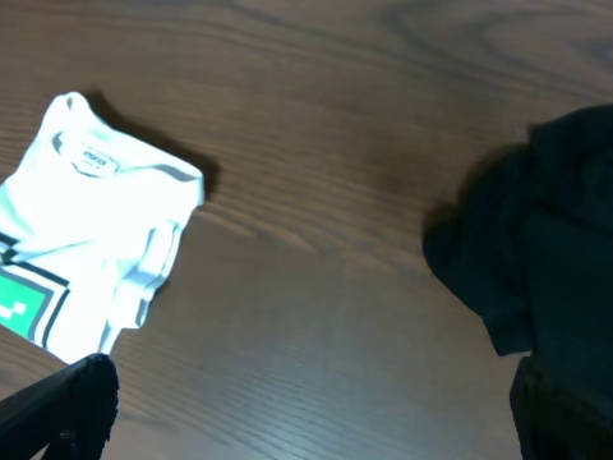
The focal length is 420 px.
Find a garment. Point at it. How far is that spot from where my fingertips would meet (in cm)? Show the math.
Where the fingertips would meet: at (304, 377), depth ≈ 9.5 cm
Garment: at (56, 261), depth ≈ 36.4 cm
Ahead = object depth - fingertip depth = 36.4 - 9.5 = 26.9 cm
Right of the fingertips ≈ -22.1 cm
Down from the fingertips ≈ -0.6 cm
Total distance = sqrt(ahead^2 + right^2 + down^2) = sqrt(26.9^2 + (-22.1)^2 + (-0.6)^2) = 34.8 cm
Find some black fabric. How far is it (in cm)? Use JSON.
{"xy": [574, 253], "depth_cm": 33.9}
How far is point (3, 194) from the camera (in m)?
0.384
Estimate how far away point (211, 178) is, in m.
0.409
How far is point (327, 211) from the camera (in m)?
0.385
